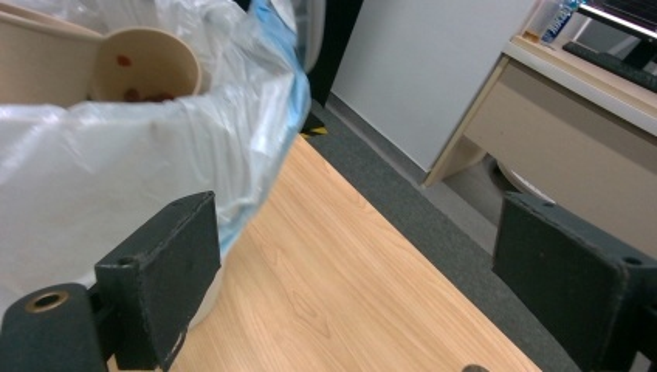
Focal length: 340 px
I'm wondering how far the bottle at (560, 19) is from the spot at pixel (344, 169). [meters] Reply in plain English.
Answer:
That's roughly 0.99 meters.
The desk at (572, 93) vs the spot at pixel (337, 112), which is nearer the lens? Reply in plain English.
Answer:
The desk at (572, 93) is nearer.
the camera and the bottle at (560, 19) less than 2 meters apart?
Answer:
Yes.
